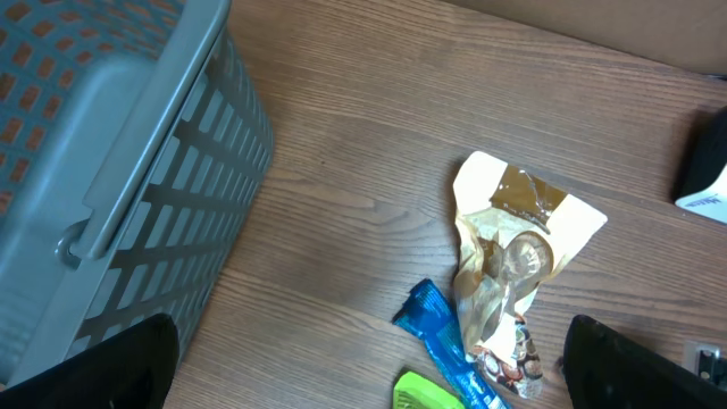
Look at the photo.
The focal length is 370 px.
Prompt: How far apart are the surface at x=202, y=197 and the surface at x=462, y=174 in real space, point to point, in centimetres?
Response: approximately 26.6 centimetres

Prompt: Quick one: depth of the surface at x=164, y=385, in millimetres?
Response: approximately 89 millimetres

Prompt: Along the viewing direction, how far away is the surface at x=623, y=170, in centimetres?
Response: approximately 41.7 centimetres

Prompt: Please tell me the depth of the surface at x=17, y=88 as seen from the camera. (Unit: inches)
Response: approximately 13.5 inches

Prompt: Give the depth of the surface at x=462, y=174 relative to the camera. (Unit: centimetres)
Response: approximately 40.2 centimetres

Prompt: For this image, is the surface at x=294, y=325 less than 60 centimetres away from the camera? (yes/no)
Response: yes

